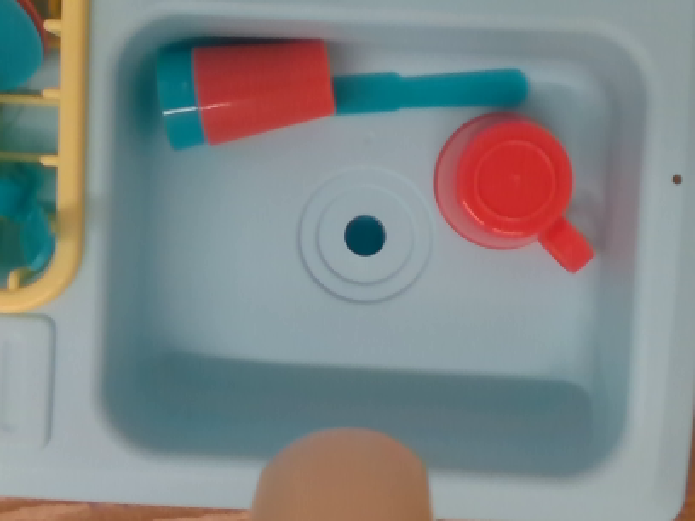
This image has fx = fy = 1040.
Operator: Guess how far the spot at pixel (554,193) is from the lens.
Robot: 40.7 cm
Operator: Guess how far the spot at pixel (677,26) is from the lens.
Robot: 38.0 cm
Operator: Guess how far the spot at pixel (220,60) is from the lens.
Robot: 41.3 cm
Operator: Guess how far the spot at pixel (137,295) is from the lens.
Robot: 43.6 cm
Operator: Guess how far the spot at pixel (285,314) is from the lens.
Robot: 45.8 cm
